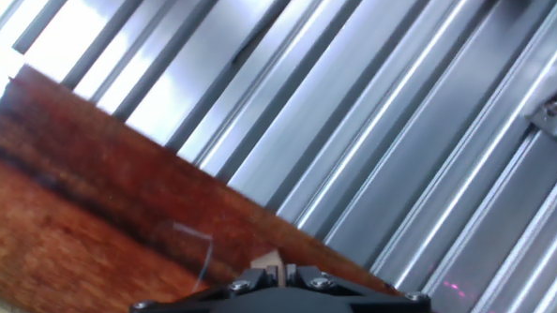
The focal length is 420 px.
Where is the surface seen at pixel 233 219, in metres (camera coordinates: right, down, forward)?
(-0.031, 0.044, 0.292)

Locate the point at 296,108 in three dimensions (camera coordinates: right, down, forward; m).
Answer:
(0.013, -0.034, 0.297)

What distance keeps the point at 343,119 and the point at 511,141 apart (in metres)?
0.124

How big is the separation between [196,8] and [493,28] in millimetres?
214

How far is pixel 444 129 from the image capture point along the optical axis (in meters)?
0.302

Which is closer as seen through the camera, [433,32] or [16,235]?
[16,235]

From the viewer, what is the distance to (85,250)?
0.286 metres

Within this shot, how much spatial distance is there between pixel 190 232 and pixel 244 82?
0.110 metres

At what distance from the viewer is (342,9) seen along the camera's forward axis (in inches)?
11.84

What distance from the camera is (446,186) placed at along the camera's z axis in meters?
0.302

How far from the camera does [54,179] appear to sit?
0.938 feet

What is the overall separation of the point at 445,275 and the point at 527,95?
0.144m

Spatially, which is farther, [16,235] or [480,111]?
[480,111]

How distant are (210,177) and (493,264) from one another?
0.211 metres

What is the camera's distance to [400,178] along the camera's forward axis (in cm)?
30.0

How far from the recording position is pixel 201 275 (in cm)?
28.8

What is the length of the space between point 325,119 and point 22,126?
0.204 m

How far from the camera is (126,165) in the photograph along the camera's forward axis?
28.9 centimetres

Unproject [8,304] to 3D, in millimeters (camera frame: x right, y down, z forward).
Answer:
(-176, 96, 281)

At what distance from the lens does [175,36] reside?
294 millimetres
